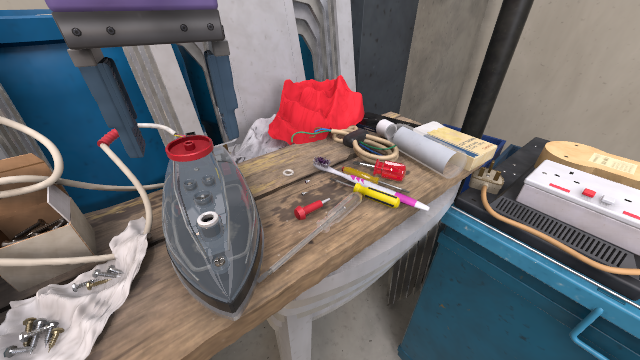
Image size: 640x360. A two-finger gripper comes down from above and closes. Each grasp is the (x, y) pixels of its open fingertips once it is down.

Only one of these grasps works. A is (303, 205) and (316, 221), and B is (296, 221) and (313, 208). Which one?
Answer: A

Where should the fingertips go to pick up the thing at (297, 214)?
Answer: [[293, 224], [333, 199]]

